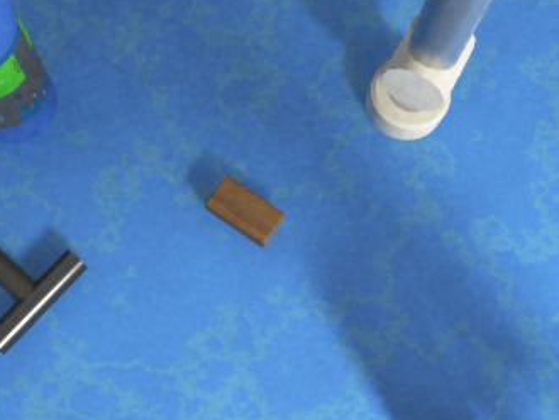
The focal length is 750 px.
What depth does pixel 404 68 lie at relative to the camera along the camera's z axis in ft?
2.189

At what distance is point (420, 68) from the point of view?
2.177 ft

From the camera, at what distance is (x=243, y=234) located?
739 millimetres

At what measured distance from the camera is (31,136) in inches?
29.50

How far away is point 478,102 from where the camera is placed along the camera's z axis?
0.800m

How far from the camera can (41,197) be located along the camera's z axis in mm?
739

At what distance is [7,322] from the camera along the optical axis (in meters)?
0.678

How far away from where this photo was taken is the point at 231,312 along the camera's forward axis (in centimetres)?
72.1
